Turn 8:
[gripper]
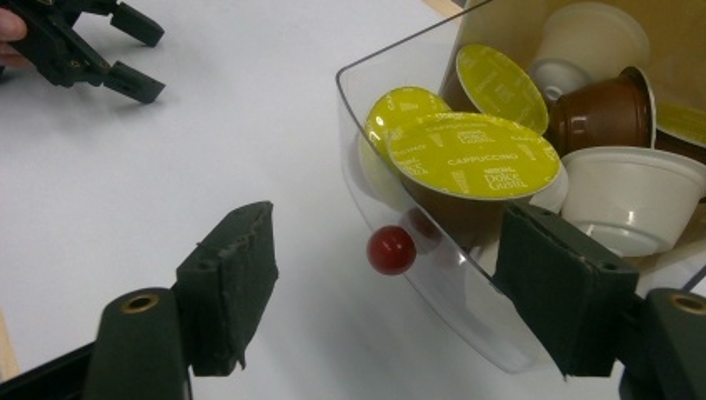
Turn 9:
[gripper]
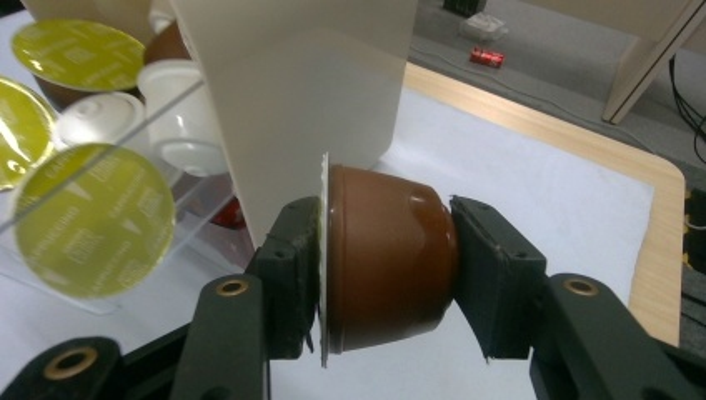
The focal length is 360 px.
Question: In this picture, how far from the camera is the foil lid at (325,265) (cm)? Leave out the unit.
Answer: 7.8

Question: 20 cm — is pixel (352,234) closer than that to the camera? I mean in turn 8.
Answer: no

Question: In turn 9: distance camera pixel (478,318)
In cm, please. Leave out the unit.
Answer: 8.0

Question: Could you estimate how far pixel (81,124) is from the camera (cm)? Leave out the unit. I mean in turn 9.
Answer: 13.8

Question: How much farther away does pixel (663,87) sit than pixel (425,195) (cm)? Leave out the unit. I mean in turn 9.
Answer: 147.6

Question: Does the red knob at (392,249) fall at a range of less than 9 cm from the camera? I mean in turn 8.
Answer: no

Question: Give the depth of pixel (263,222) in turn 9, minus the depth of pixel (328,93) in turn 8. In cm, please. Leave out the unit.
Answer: -17.0

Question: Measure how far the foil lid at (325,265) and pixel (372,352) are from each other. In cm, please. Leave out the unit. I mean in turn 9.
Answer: 17.0

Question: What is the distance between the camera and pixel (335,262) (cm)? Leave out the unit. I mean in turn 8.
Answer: 25.7

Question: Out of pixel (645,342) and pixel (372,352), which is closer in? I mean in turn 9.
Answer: pixel (645,342)

